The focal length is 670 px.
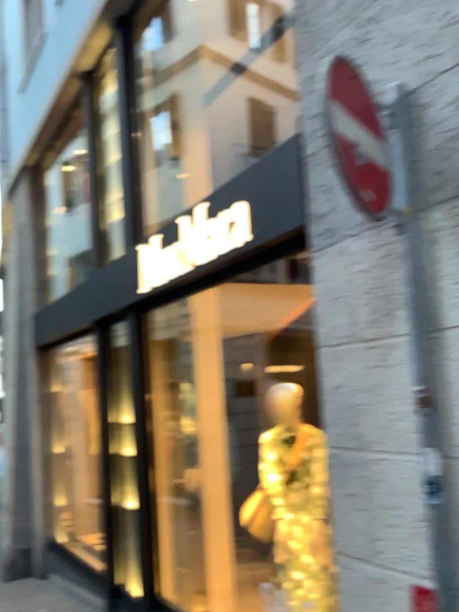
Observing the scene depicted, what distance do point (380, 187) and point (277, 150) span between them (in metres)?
0.96

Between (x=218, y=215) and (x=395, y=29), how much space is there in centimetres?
152

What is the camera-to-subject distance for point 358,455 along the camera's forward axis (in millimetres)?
2705

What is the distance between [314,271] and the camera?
9.75 feet

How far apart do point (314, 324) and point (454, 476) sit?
0.94 meters

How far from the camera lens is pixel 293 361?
443cm

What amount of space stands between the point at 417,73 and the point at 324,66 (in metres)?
0.57

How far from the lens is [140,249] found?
16.0 feet

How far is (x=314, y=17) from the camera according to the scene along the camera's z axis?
298 cm

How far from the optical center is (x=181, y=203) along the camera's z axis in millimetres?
4783

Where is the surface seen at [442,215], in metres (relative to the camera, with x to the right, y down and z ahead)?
(0.72, -0.31, 2.31)

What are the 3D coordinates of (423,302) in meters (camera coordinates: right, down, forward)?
(0.68, -0.01, 2.37)

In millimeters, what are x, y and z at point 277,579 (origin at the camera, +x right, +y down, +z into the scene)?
(305, 1737, 4227)

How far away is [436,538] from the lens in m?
2.30

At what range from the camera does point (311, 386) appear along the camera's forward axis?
4275mm

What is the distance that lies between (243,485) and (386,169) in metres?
2.89

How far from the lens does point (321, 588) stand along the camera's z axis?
2905mm

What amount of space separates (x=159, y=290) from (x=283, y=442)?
1.32 metres
